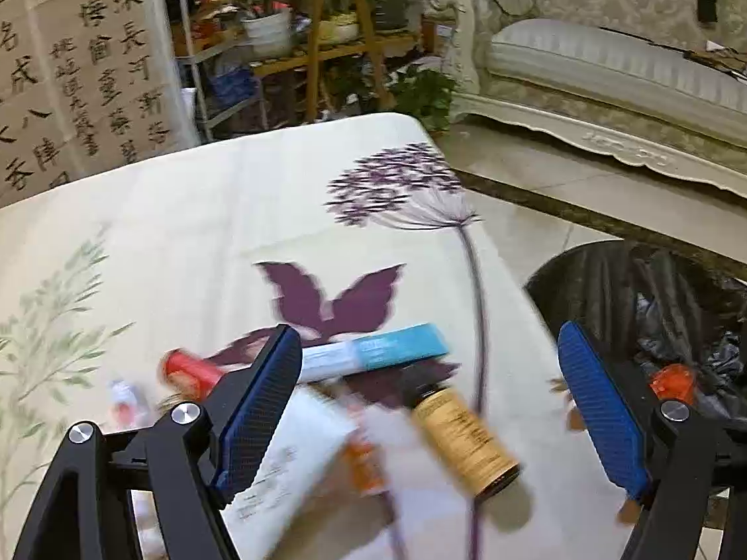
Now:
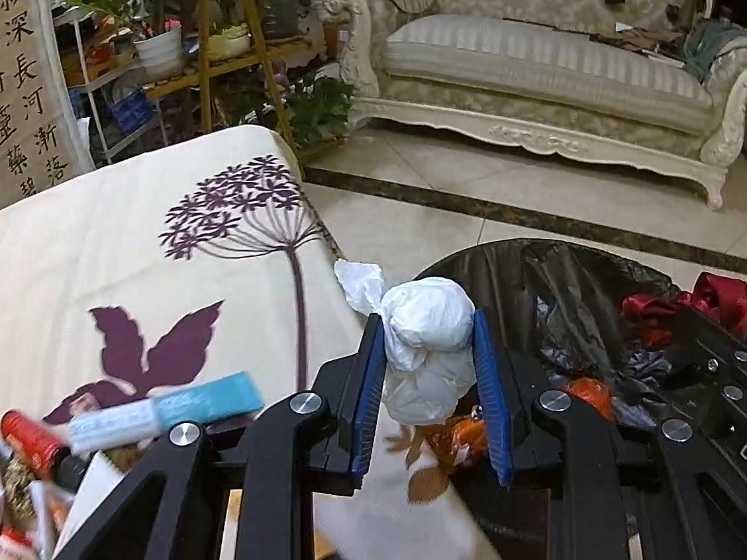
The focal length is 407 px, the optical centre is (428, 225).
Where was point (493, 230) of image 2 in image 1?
[581, 234]
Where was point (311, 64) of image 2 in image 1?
[409, 55]
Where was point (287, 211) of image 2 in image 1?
[450, 194]
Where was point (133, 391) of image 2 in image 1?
[317, 336]
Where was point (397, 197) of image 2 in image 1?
[491, 193]
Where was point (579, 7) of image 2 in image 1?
[674, 23]
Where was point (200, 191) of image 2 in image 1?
[361, 168]
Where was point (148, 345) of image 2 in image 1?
[328, 297]
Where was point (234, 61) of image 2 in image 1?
[343, 48]
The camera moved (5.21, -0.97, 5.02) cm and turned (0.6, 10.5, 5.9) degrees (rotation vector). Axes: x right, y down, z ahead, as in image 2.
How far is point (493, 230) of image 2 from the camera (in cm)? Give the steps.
Match in image 1: (581, 234)
Lens distortion: small
Without the rotation = (581, 234) rotated by (-0.6, -10.5, -5.9) degrees = (501, 226)
Parallax in x = 501 - 493 = 8 px, too small to triangulate
Depth ≈ 125.3 cm
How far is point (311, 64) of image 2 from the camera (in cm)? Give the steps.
Match in image 1: (409, 55)
Lens distortion: too large to triangulate
Depth ≈ 241.8 cm
